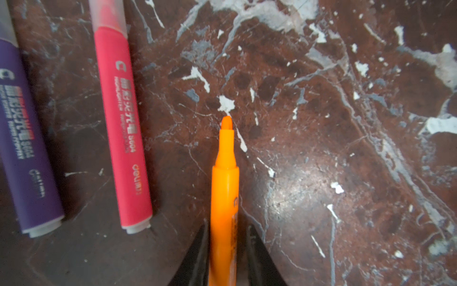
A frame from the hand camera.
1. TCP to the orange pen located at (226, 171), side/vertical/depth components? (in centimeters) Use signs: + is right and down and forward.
[-0.1, -4.1, 0.2]
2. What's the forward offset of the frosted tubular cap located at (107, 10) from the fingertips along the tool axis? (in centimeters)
4.0
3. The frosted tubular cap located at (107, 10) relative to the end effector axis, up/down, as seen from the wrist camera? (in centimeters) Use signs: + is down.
-10.8
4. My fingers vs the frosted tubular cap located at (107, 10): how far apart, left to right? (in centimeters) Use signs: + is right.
-6.2
